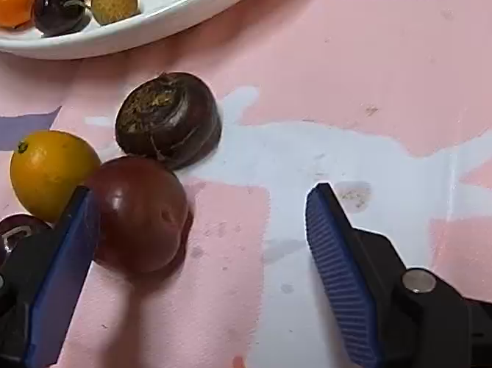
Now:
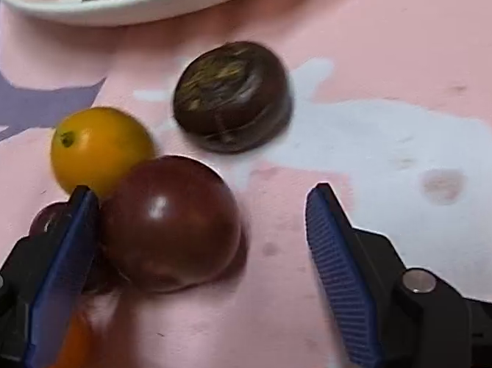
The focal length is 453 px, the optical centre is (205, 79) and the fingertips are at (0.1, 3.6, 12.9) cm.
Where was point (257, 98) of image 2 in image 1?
[185, 122]
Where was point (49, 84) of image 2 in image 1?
[13, 111]
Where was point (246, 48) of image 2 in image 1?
[177, 79]
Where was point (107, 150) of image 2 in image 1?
[56, 165]
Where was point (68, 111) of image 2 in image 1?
[27, 133]
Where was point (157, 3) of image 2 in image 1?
[105, 39]
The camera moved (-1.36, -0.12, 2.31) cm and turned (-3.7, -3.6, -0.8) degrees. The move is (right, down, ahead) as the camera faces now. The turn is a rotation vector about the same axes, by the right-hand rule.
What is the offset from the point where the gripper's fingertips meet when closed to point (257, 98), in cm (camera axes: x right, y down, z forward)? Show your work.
Same point in image 1: (185, 122)
Lens distortion: small
Corrected for the turn = (185, 122) rotated by (3.7, 3.6, 0.8) degrees = (213, 93)
Parallax in x = 213 - 257 = -44 px
Pixels from centre = 213 - 205 = 8 px
Depth = (focal length * move right - pixels from centre * move ahead) / parallax = (453 * (-1.36) - 8 * 2.31) / (-44) = (-616.08 - 18.48) / (-44) = -634.56 / (-44) = 14.4 cm
Right of the camera = (x - centre x) * depth / focal length = (257 - 205) * 14.4 / 453 = 1.7 cm
Down from the camera = (y - centre y) * depth / focal length = (98 - 79) * 14.4 / 453 = 0.6 cm
Offset = (right, down, depth) - fingertips = (1.7, 0.6, 14.4) - (0.1, 3.6, 12.9) = (1.6, -3.0, 1.5) cm
Between the fingers? no
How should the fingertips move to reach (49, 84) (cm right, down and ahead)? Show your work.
Same point in image 1: (13, 111)
Lens distortion: too large to triangulate
Depth by eye: about 21.3 cm
Right of the camera: about -7.6 cm
Down from the camera: about 0.2 cm
Offset = (right, down, depth) - fingertips = (-7.6, 0.2, 21.3) - (0.1, 3.6, 12.9) = (-7.7, -3.4, 8.4) cm
Between the fingers? no
